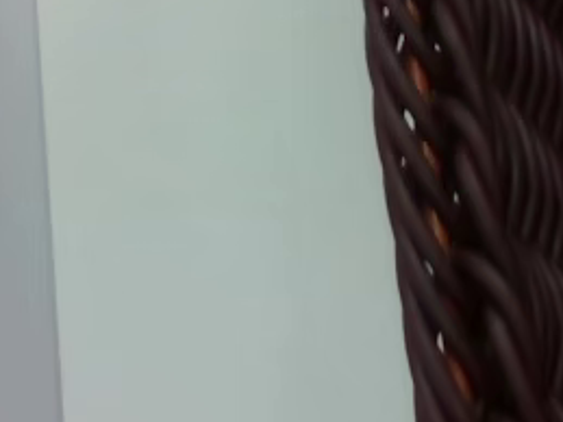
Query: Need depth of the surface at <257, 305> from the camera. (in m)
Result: It's about 0.366m away.
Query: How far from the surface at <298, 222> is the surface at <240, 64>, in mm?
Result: Roughly 48mm.
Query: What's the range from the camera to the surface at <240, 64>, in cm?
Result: The camera is 37.1cm from the surface at <240, 64>.
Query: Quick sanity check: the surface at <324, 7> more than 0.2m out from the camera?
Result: yes
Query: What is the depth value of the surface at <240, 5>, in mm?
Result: I'd say 372mm.
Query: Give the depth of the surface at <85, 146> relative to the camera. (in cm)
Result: Roughly 38.6cm from the viewpoint.
